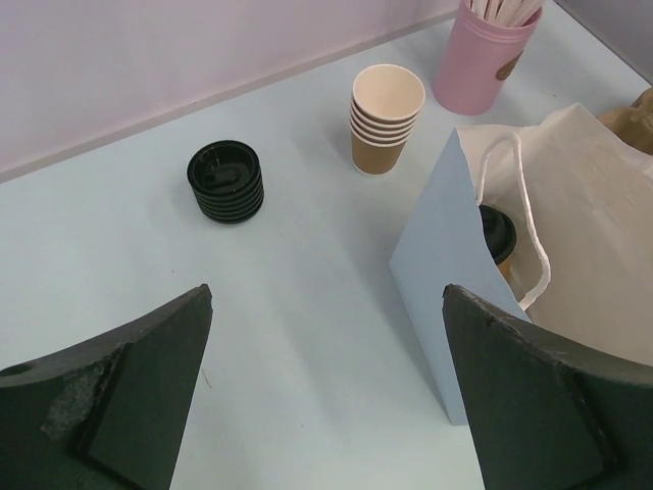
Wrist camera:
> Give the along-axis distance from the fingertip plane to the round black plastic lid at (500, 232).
It's 17.5 centimetres.
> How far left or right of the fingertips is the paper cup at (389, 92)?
My estimate is 8.0 centimetres to the right.
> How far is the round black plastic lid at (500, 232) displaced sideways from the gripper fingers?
From here, 16.8 centimetres to the right.
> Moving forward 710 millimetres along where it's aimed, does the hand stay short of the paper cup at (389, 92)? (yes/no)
no
